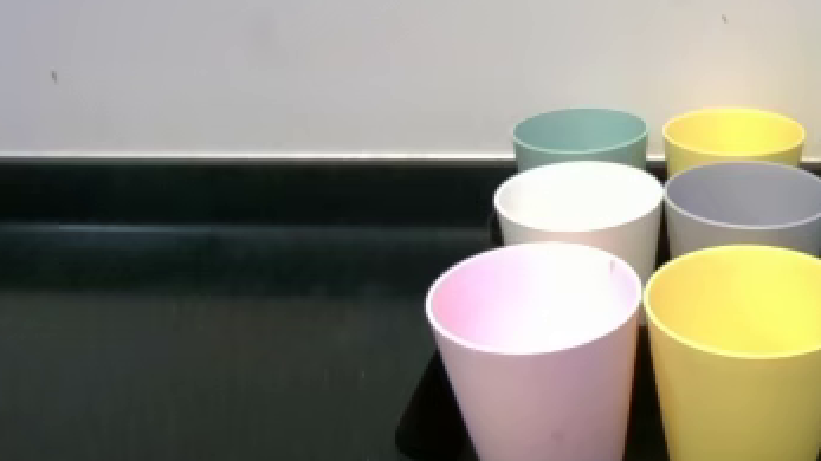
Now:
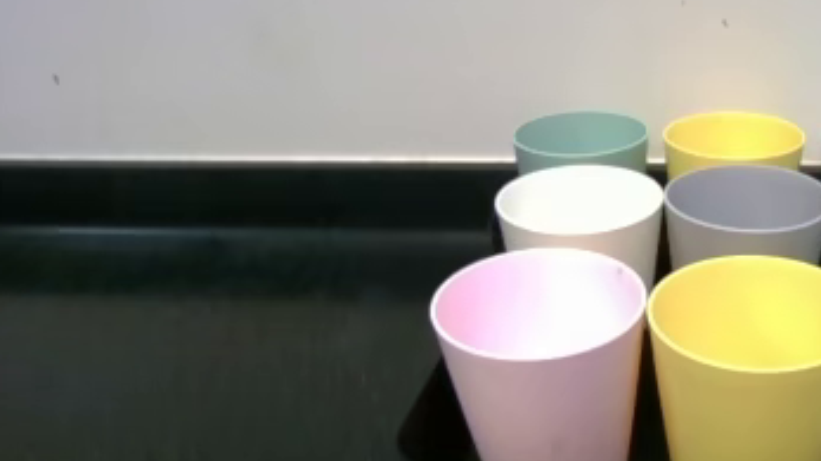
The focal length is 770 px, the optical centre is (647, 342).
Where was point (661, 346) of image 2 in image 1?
[657, 334]
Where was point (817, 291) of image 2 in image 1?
[812, 280]
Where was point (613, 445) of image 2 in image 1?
[611, 436]
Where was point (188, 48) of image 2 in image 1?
[186, 45]
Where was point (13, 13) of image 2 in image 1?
[10, 9]
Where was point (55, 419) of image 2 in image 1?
[53, 416]
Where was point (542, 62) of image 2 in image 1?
[542, 59]
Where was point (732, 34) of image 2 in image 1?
[732, 30]
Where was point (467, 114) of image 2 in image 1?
[466, 111]
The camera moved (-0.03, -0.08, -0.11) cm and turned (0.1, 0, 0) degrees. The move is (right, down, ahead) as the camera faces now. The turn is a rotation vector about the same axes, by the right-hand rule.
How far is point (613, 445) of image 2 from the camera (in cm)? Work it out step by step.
Match in image 1: (611, 436)
Lens distortion: small
Corrected for the turn = (611, 436) rotated by (-0.1, 0, 0) degrees = (611, 437)
Parallax in y = 437 - 445 = -8 px, too small to triangulate
Depth ~ 28.8 cm
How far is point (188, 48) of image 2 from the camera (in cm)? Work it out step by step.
Match in image 1: (186, 45)
Lens distortion: small
Corrected for the turn = (186, 45) rotated by (-0.1, 0, 0) degrees = (186, 47)
Parallax in x = 186 - 188 = -2 px, too small to triangulate
Depth ~ 47.8 cm
